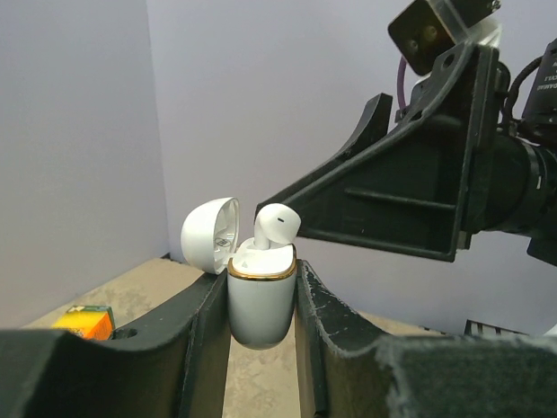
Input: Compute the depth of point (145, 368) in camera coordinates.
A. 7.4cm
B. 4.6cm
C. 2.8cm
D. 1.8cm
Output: B
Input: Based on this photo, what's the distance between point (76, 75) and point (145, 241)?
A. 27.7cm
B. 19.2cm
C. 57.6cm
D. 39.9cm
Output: D
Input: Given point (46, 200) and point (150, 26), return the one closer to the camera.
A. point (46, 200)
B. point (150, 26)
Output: A
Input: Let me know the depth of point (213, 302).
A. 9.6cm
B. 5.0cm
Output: A
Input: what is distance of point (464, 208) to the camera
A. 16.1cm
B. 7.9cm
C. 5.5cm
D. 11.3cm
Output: A
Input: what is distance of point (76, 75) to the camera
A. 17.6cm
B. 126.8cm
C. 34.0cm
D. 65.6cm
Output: D
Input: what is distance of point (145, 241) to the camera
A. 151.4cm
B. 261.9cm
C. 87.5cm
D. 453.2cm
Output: C
